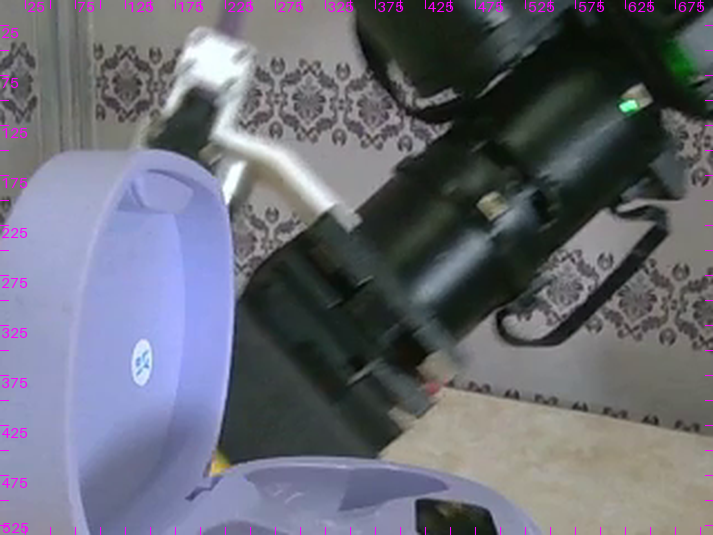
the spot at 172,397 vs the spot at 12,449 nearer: The spot at 12,449.
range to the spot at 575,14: 28 cm.
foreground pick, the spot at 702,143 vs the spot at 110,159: The spot at 110,159.
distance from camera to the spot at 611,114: 28 cm.
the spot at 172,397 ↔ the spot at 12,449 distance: 4 cm.
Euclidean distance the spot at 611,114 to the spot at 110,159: 23 cm.
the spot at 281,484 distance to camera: 10 cm.
